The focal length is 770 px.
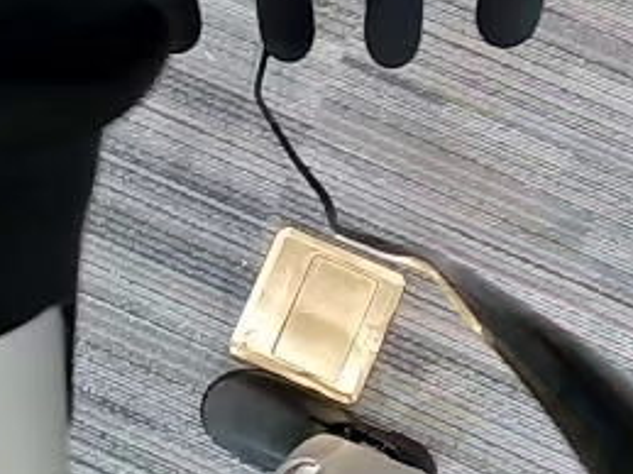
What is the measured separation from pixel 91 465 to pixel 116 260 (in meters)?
0.159

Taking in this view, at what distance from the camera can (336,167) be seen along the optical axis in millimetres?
623

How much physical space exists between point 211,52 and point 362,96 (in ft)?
0.421

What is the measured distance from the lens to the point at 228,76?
618mm

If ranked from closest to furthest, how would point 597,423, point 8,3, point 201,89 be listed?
point 8,3 → point 597,423 → point 201,89

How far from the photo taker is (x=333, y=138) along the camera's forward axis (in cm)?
62.5

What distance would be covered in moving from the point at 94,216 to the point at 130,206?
2.9cm

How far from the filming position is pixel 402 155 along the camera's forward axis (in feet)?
2.052

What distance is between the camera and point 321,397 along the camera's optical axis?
1.943ft

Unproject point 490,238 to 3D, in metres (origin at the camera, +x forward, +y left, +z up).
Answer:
(0.619, -0.140, 0.000)

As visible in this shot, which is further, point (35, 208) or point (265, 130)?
point (265, 130)

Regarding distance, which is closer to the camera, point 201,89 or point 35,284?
point 35,284

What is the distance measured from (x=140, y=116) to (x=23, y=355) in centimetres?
57.1

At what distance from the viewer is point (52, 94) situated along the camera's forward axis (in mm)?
54

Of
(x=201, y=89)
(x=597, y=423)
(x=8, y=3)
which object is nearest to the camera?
(x=8, y=3)

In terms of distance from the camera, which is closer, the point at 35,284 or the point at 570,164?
the point at 35,284

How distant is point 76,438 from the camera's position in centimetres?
60.2

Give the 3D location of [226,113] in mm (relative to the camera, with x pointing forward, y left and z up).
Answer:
(620, 73, 100)

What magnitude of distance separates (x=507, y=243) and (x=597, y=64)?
0.168m

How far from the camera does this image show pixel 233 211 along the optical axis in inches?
24.35

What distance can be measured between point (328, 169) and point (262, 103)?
7.5 centimetres

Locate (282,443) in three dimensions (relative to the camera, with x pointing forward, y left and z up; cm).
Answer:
(57.0, 2.5, -15.2)

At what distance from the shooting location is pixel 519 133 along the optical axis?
629mm
